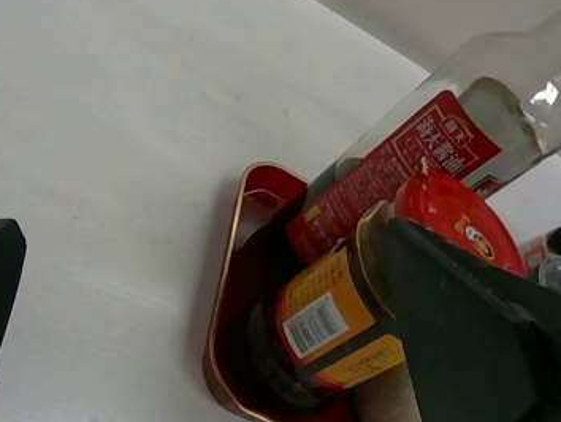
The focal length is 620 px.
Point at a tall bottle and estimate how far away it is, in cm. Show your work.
Location: (496, 108)
Edges: (466, 45), (540, 159)
Span in pixels = sqrt((540 - 466)^2 + (159 - 45)^2) = 136 px
Real span: about 6.0 cm
Depth = focal length * real span / span in pixels = 620 * 6.0 / 136 = 27.4 cm
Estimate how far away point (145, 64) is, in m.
0.421
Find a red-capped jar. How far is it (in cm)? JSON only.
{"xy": [324, 333], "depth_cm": 26.6}
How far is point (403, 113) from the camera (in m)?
0.296
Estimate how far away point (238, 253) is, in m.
0.357
